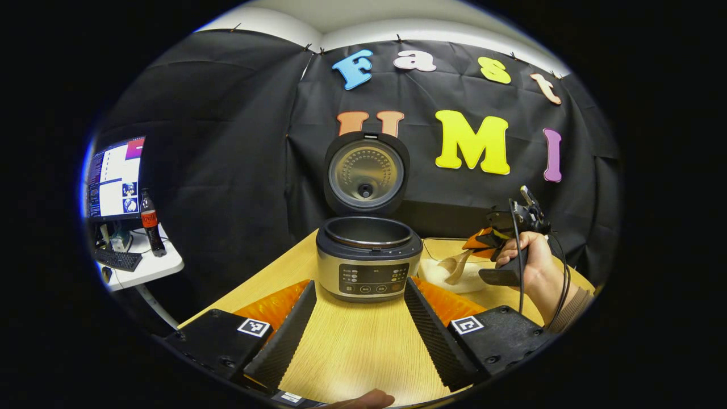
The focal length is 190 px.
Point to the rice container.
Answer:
[448, 267]

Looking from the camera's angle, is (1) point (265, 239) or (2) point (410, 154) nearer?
(2) point (410, 154)

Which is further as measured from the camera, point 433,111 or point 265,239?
point 265,239

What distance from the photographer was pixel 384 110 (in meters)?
0.708

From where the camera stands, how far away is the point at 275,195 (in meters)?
0.835

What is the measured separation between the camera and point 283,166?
2.761ft

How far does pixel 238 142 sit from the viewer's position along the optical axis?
0.634m

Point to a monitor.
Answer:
[113, 179]

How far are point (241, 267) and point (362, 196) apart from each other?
0.779 metres

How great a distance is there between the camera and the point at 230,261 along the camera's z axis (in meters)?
0.677

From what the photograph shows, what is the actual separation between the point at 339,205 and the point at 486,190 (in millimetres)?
593

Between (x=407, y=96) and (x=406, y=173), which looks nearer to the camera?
(x=406, y=173)

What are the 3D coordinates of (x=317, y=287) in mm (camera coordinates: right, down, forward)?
(-98, 198, 345)

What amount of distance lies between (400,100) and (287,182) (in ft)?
2.354

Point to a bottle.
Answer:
(149, 218)

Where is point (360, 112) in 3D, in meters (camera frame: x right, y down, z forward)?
(-0.011, -0.503, 0.739)

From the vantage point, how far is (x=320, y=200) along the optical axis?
0.872 m

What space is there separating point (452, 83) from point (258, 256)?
53.73 inches

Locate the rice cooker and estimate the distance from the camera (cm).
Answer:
(368, 258), 25.5 cm

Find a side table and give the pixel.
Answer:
[147,267]

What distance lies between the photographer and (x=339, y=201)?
44.9 cm

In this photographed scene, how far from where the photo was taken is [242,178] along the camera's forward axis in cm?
69.2
